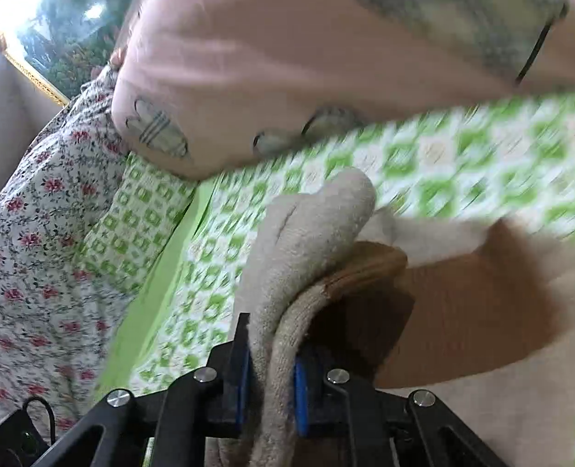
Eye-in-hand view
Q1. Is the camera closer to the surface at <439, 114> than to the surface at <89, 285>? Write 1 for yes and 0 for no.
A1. 1

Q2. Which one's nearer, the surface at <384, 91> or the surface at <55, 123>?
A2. The surface at <384, 91>.

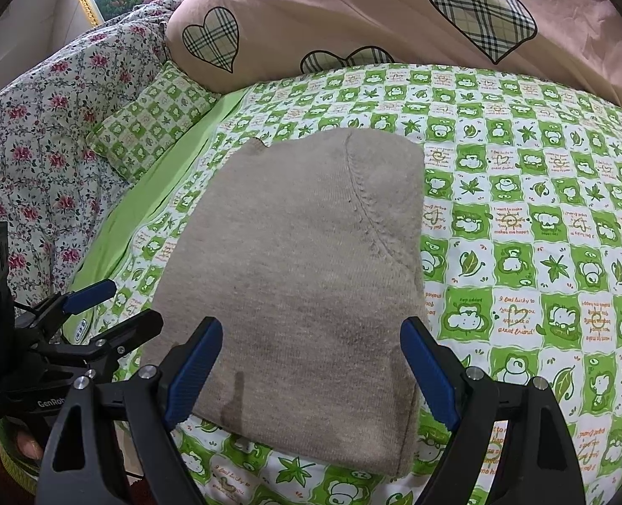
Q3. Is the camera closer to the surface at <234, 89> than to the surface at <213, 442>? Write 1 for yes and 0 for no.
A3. 0

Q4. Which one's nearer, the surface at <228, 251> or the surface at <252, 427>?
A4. The surface at <252, 427>.

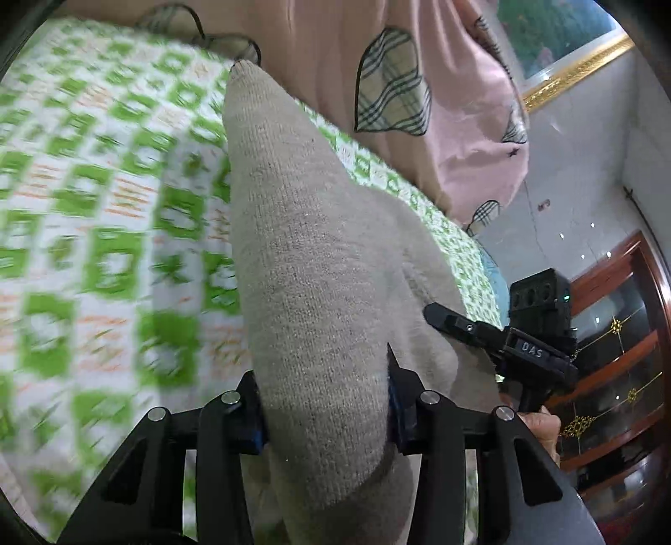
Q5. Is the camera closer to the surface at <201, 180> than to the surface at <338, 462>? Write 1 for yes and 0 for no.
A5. 0

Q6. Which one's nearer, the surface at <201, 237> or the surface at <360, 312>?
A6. The surface at <360, 312>.

